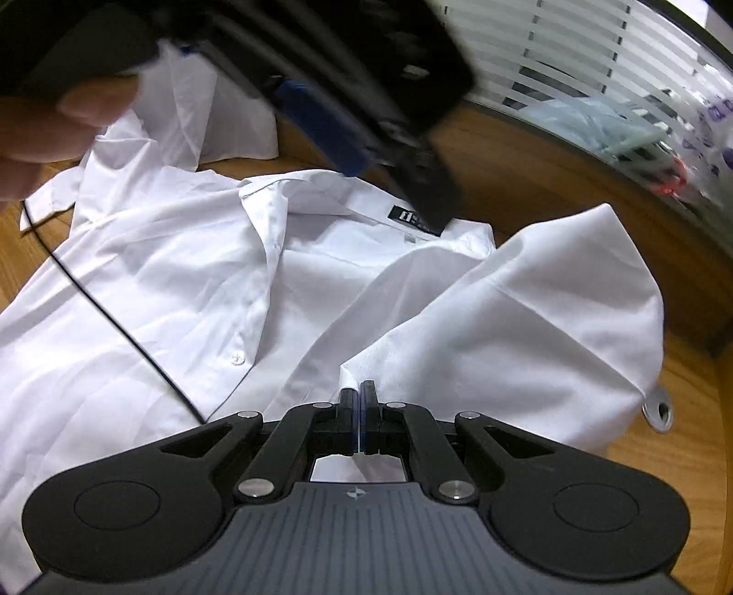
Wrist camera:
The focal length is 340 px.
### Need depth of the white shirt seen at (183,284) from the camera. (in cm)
25.6 centimetres.

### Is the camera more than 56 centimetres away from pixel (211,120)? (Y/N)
N.

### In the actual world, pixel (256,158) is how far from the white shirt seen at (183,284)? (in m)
0.218 metres.

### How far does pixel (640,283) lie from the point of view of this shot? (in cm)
10.5 centimetres.

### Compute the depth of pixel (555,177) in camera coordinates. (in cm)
28.3 centimetres.

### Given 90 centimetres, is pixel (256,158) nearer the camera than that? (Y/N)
Y.

